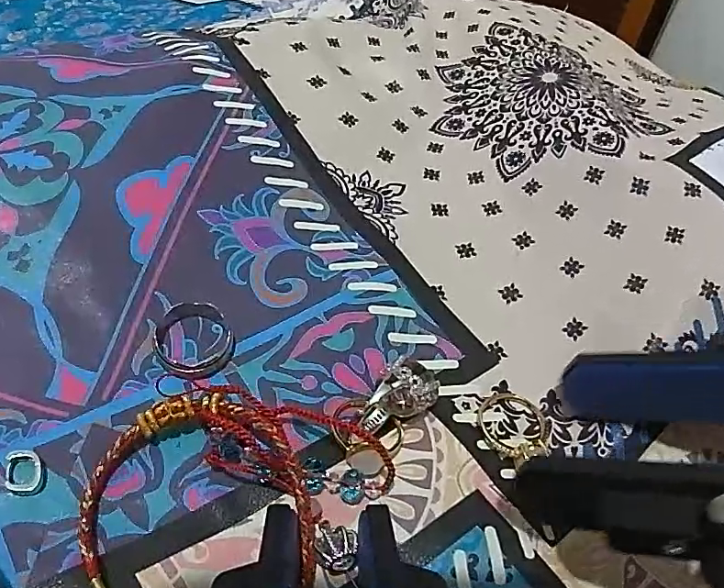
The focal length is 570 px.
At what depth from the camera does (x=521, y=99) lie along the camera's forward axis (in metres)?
0.217

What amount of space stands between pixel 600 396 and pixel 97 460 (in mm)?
130

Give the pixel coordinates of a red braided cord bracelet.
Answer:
(181,470)

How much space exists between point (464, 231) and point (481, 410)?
6.8 centimetres

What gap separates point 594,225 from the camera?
17.6cm

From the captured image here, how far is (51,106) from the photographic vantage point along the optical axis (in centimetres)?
17.6

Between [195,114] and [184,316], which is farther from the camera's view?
[195,114]

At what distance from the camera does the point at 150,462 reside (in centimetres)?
12.2

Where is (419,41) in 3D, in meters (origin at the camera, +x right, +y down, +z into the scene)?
(0.029, -0.125, 0.258)

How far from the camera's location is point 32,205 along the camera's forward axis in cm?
15.2

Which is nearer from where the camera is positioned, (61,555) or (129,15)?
(61,555)

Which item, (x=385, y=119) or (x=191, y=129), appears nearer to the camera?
(x=191, y=129)

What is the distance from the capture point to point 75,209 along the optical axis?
0.156 meters

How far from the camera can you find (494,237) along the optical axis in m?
0.190

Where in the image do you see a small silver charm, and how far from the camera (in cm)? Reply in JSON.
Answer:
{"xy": [340, 546], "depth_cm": 11.5}

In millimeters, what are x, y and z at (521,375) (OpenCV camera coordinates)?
(46, 23, 158)

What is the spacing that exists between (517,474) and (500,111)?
151 millimetres

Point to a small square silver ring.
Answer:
(22, 472)

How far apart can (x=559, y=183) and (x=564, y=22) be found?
0.166 meters

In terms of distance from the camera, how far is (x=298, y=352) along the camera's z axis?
0.151 meters
